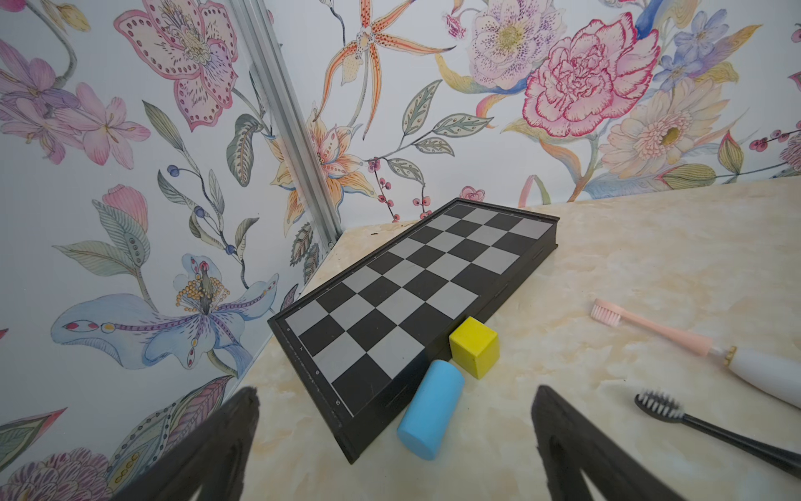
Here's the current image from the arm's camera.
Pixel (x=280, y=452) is 0.0 inches above the table.
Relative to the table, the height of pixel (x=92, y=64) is 11.2 inches.
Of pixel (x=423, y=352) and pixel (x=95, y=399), pixel (x=95, y=399) is higher.
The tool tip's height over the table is 5.0 inches.
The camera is 8.5 inches above the table.
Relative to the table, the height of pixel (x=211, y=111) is 9.1 inches.
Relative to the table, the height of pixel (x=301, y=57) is 10.6 inches.
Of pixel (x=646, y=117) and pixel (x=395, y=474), pixel (x=646, y=117) is higher.
